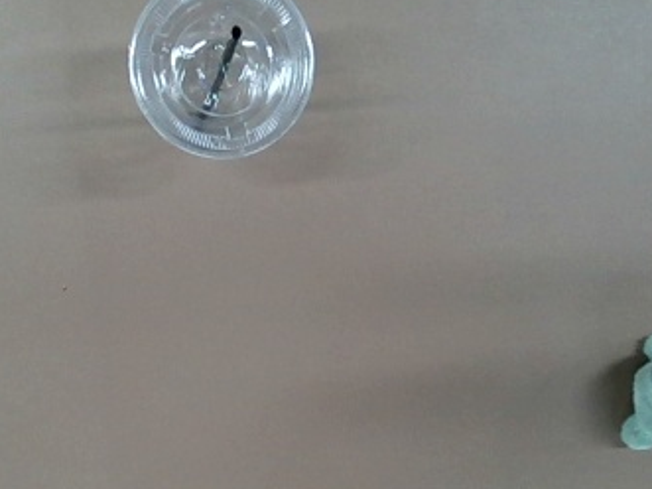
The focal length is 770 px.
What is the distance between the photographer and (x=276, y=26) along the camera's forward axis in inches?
16.53

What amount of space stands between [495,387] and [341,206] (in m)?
0.193

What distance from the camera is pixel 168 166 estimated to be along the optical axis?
21.78 inches

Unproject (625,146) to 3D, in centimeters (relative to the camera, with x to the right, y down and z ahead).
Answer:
(22.2, -7.1, 60.8)

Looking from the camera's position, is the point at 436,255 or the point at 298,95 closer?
the point at 298,95

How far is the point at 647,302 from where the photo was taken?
0.630 metres

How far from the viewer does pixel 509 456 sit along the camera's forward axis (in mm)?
630

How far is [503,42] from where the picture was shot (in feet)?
1.910

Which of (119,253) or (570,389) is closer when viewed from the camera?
(119,253)

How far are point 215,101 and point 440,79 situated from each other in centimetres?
21.3

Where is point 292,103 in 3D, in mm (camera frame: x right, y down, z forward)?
(-19, -76, 425)

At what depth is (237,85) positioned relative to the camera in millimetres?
424

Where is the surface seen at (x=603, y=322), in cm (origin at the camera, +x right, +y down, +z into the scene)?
(21.8, 6.3, 62.6)

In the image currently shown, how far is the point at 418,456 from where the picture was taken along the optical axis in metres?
0.617

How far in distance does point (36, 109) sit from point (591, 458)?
516 mm

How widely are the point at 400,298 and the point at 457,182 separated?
0.097 meters

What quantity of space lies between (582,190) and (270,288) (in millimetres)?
247

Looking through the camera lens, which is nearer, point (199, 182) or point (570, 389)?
point (199, 182)

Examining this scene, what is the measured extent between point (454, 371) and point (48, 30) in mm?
395

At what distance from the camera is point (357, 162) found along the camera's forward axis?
0.576m

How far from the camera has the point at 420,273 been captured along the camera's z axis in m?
0.596

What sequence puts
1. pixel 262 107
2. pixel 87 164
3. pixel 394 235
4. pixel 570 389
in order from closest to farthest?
pixel 262 107, pixel 87 164, pixel 394 235, pixel 570 389

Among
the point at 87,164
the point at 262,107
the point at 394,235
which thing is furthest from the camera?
the point at 394,235
